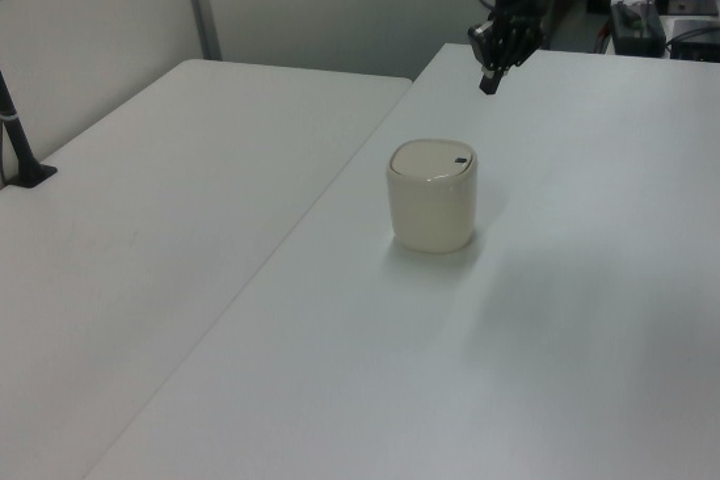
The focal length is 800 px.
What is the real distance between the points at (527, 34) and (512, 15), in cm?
4.3
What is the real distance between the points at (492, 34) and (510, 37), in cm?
2.4
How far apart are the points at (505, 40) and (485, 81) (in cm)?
7.1
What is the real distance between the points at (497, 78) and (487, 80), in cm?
1.5
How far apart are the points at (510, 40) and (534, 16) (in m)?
0.047
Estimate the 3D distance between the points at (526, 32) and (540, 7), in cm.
4.9
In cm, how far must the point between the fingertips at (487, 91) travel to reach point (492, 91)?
1.2
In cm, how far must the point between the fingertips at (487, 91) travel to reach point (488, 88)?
1.3
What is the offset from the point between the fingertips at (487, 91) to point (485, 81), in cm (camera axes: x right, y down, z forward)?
-0.4, -0.8, -2.1
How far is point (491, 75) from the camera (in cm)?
108.2
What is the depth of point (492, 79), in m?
1.088
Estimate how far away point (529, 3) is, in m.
0.987
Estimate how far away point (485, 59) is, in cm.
104.6
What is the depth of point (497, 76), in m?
1.085
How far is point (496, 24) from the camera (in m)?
1.014
